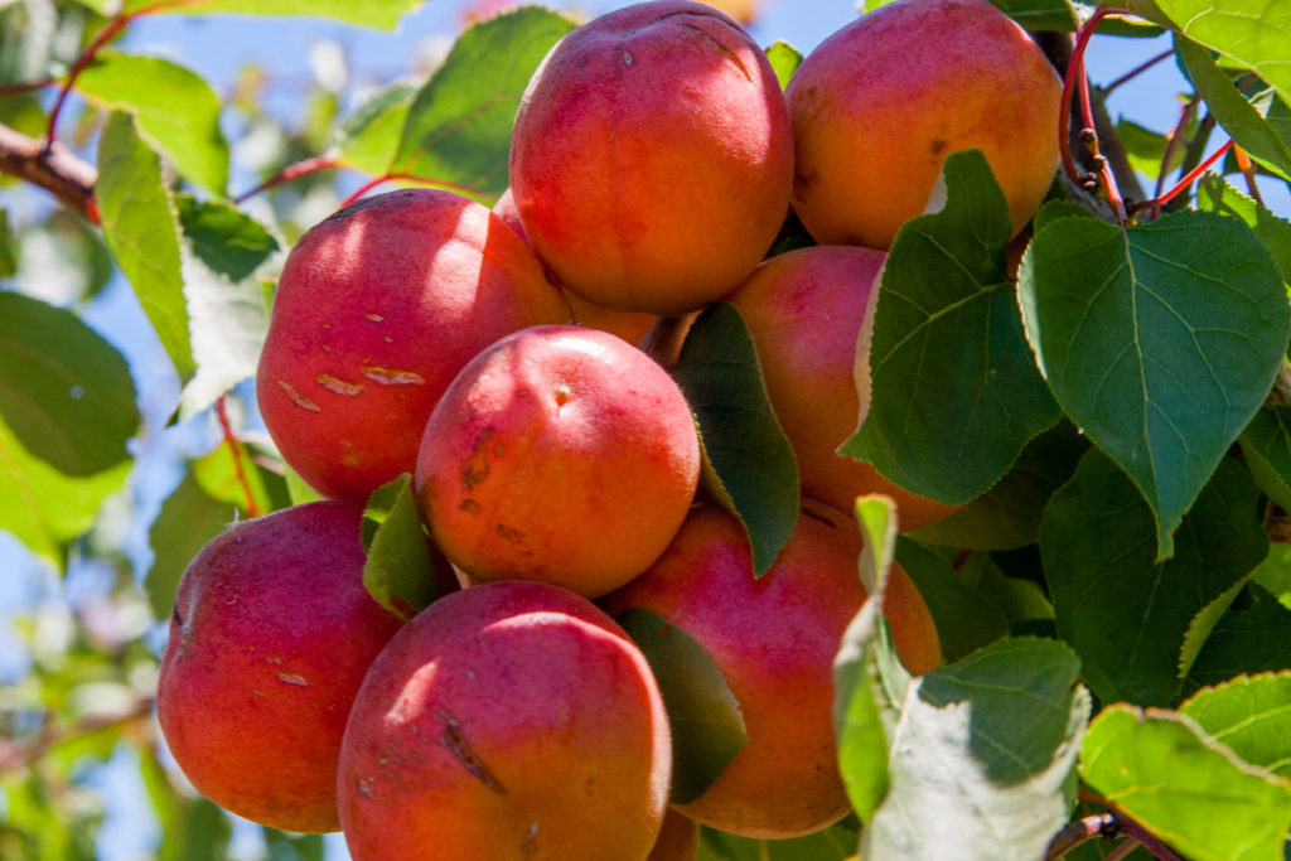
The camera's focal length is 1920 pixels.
Please work out how wide the red blushed apricot located at (775, 657) is. -> 4.7 cm
How much distance separates the camera from the red blushed apricot located at (775, 657)? -> 26.6 cm
Estimate the distance that separates the red blushed apricot located at (775, 657) and the green leaf located at (951, 351). -> 5.4 cm
Where along the depth axis is the green leaf located at (951, 351), counting from the camera? -> 28.3 cm
